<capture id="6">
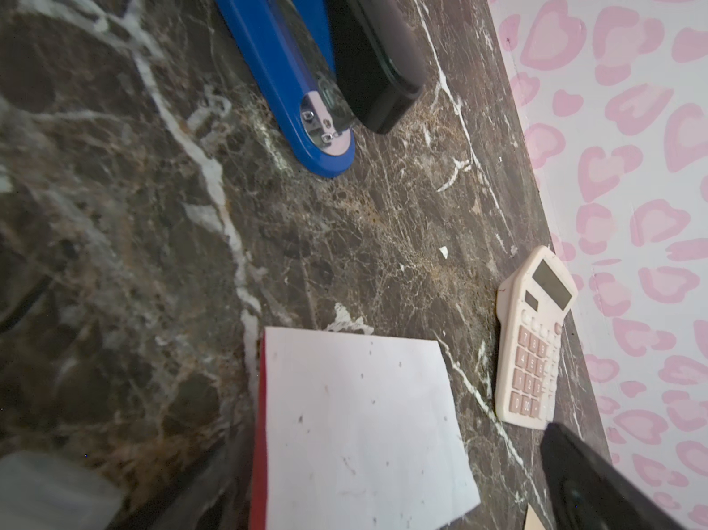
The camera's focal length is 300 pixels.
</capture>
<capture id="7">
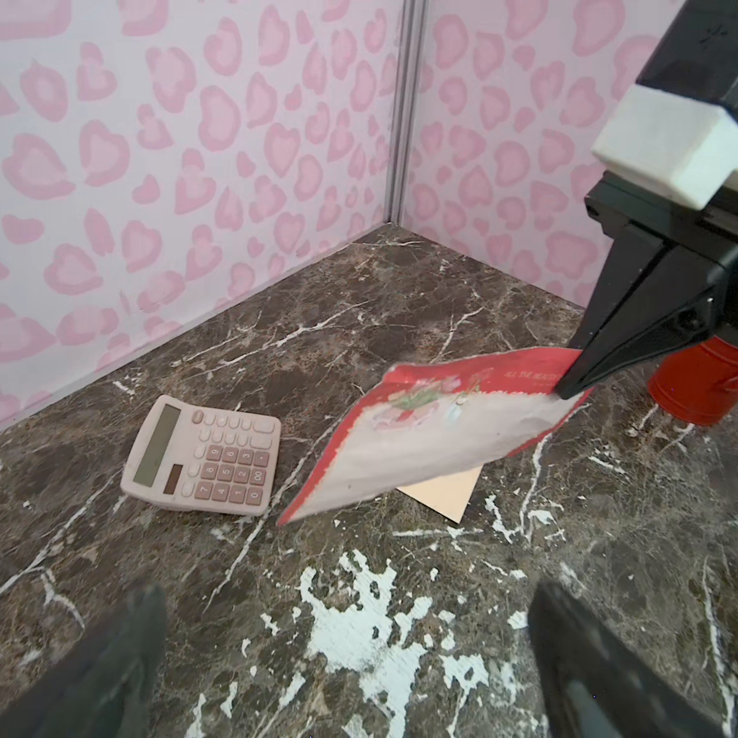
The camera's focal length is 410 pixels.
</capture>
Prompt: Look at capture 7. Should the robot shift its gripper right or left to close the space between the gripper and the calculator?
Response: left

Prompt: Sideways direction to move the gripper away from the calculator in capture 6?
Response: left

